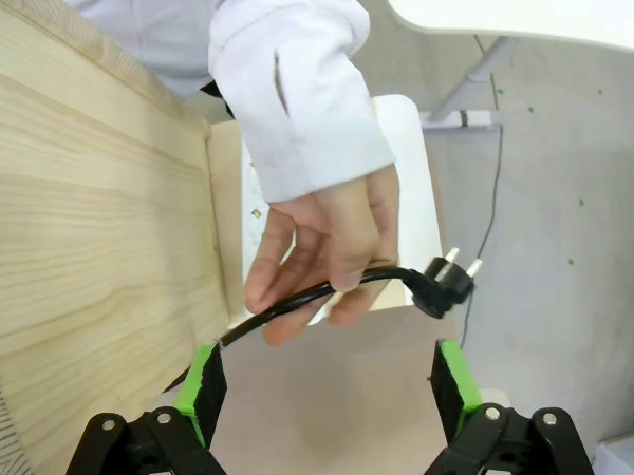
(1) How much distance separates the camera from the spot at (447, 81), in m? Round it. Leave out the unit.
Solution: 1.3
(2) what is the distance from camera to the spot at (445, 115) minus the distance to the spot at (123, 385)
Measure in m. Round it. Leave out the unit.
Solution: 1.0
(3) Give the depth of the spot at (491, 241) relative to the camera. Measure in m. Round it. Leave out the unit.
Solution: 1.3
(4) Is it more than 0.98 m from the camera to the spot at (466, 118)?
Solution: yes
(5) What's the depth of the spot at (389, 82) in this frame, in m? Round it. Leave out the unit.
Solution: 1.3
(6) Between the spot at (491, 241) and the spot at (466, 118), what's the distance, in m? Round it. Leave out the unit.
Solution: 0.4
